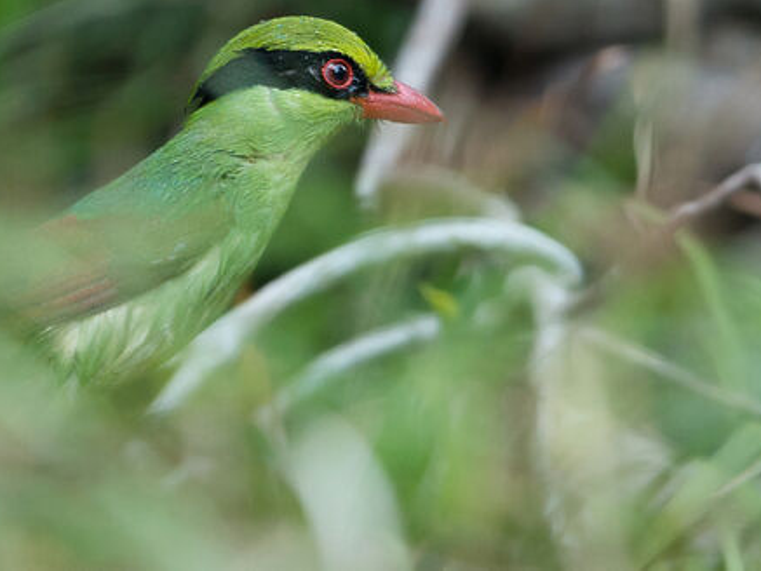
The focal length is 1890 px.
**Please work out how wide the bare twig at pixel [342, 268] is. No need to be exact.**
8 mm

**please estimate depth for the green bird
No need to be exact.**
458 mm

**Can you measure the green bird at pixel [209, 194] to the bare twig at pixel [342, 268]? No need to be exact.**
138 mm

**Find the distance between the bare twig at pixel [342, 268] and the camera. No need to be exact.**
590 mm

